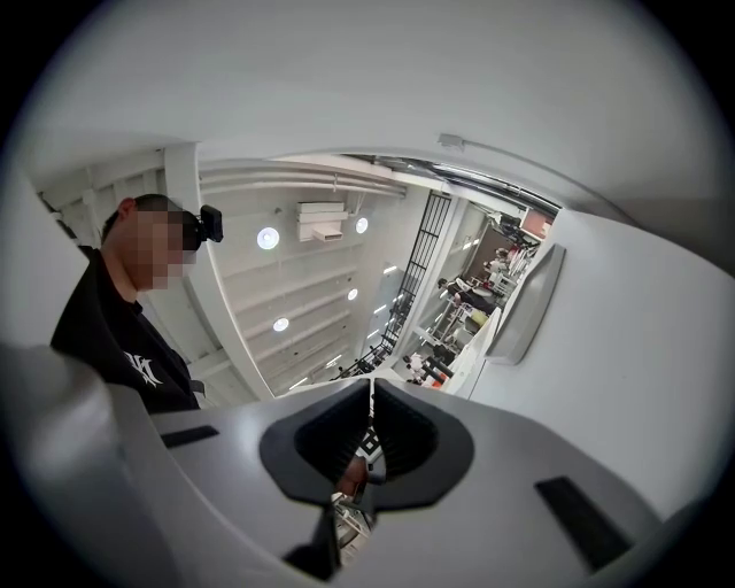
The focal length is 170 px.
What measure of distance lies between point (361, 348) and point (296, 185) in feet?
20.299

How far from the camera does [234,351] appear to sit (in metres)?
1.553

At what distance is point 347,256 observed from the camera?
19.652 ft

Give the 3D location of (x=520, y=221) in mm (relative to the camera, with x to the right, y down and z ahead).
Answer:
(2840, -1328, 2504)

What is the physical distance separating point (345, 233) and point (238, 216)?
315.4 cm

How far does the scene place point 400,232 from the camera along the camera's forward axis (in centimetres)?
585.3

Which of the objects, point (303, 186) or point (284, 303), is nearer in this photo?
point (303, 186)

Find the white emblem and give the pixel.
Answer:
[144,369]

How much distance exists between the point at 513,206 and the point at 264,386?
5.561m

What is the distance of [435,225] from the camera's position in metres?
5.169

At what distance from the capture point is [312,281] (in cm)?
543.7

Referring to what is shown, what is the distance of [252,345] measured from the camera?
4.746 m

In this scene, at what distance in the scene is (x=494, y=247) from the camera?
4787 millimetres

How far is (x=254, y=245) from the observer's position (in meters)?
3.718

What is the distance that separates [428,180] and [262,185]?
3972 millimetres

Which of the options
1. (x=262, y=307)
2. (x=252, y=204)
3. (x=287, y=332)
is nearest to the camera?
(x=252, y=204)

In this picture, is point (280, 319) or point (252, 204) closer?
point (252, 204)

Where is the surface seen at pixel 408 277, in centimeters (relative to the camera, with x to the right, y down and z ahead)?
(141.9, -52.4, 627.7)
